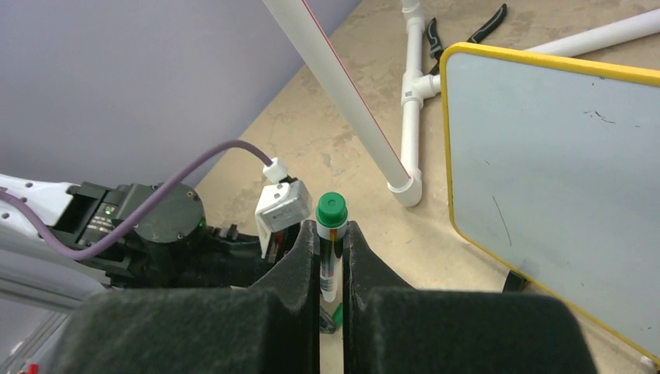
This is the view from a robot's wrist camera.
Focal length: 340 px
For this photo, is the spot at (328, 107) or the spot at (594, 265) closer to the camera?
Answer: the spot at (594, 265)
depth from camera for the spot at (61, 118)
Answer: 58.5 cm
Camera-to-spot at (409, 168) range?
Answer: 43.5 cm
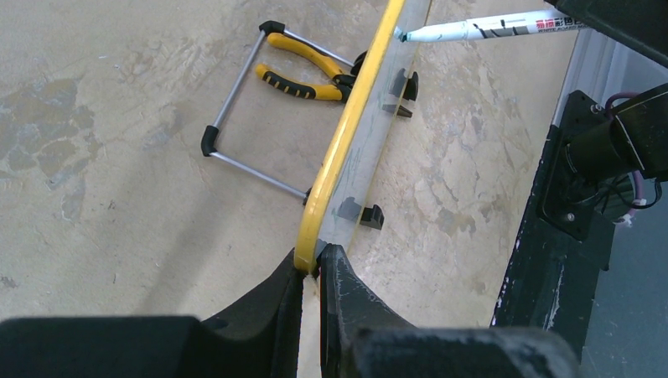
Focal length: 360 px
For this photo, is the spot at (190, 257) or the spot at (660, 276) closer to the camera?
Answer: the spot at (190, 257)
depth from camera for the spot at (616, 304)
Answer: 40.2 cm
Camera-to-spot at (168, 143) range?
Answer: 30.0 cm
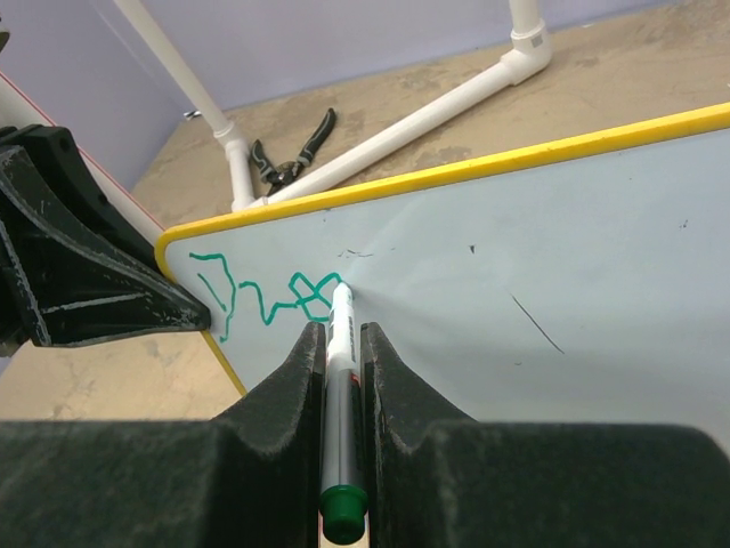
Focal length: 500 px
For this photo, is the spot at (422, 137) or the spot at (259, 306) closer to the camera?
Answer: the spot at (259, 306)
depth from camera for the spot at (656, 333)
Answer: 17.8 cm
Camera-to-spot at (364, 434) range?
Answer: 10.3 cm
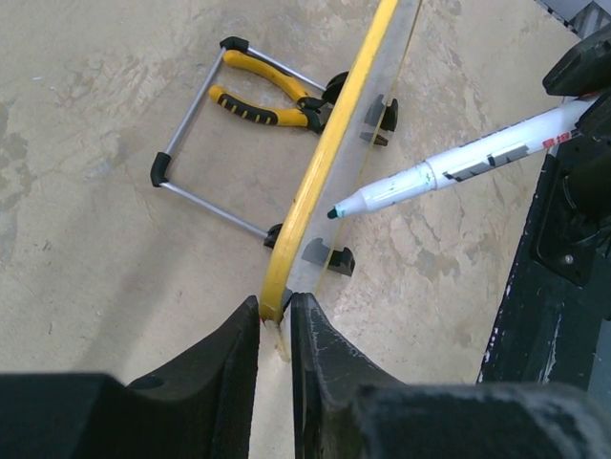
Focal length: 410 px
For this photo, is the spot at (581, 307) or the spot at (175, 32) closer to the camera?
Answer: the spot at (175, 32)
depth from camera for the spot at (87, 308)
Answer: 27.4 cm
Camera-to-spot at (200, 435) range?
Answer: 5.0 cm
